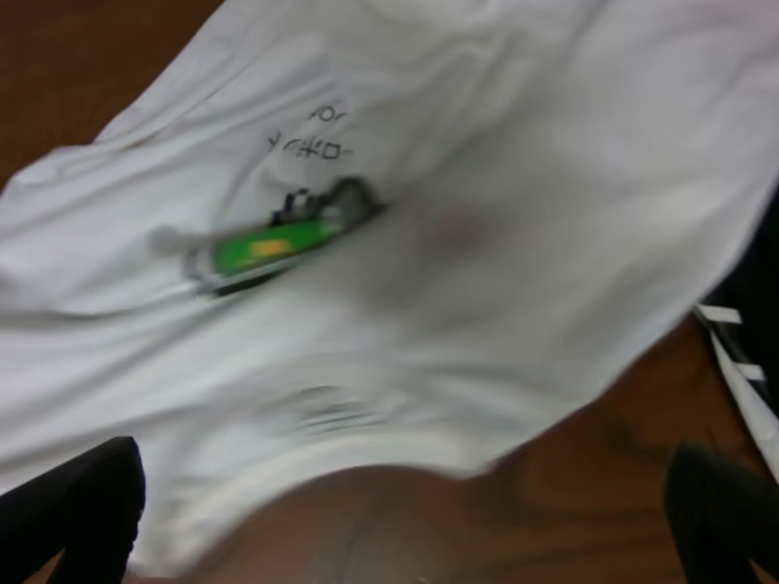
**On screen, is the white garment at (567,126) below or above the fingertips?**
above

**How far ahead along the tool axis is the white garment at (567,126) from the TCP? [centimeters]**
26.8 centimeters

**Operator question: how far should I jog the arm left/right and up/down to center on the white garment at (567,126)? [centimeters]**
10.1 centimeters right / 2.6 centimeters up

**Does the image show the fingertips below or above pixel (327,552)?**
above

